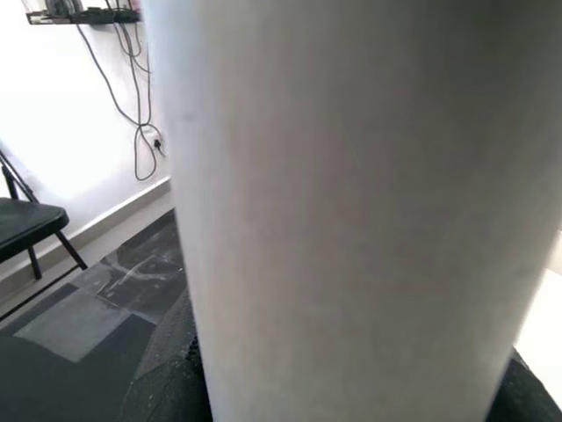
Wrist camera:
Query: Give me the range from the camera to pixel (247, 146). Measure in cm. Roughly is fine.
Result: 5 cm.
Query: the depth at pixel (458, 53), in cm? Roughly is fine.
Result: I'd estimate 4 cm.
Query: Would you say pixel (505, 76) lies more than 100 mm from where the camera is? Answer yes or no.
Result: no
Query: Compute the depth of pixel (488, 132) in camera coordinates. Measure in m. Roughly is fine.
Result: I'd estimate 0.04 m.
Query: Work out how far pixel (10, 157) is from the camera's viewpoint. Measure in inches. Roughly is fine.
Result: It's about 40 in away.
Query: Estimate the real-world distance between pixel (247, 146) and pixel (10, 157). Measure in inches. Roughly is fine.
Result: Estimated: 49 in.
